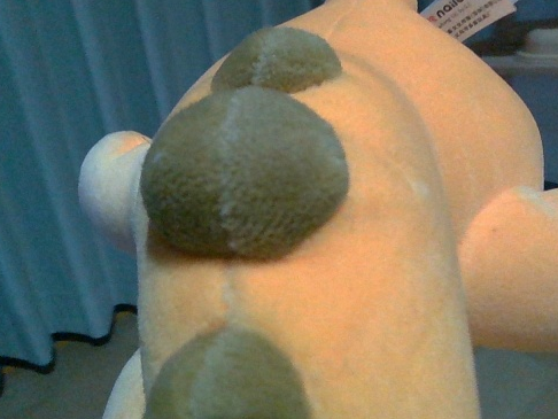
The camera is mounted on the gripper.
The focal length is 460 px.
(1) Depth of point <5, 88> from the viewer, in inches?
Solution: 32.5 inches
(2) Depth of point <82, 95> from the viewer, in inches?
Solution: 35.3 inches
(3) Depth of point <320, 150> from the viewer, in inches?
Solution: 2.4 inches
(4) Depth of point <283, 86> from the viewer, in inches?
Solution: 2.9 inches
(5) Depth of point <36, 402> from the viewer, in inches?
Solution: 33.5 inches
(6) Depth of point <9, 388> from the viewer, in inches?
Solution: 35.0 inches
